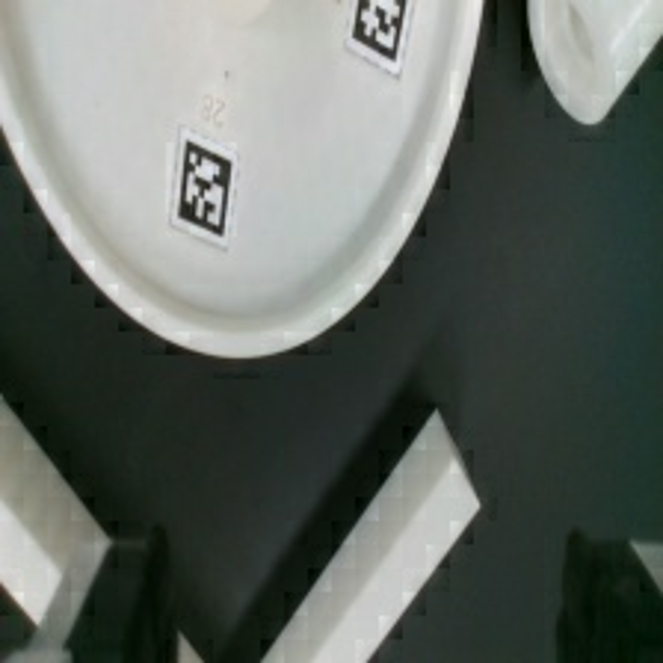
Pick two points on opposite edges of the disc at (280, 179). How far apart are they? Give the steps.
True span ≈ 16.9 cm
Opposite edges: (28, 179), (433, 179)
Span in the image = 433 − 28 = 405 px
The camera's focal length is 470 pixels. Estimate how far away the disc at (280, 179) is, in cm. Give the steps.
Distance from the camera = focal length × true span ÷ span in the image = 470 × 16.9 ÷ 405 = 19.6 cm
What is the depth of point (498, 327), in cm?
23.9
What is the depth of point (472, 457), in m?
0.253
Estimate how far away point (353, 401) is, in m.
0.240
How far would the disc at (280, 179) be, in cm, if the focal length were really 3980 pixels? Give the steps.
Distance from the camera = focal length × true span ÷ span in the image = 3980 × 16.9 ÷ 405 = 166.1 cm
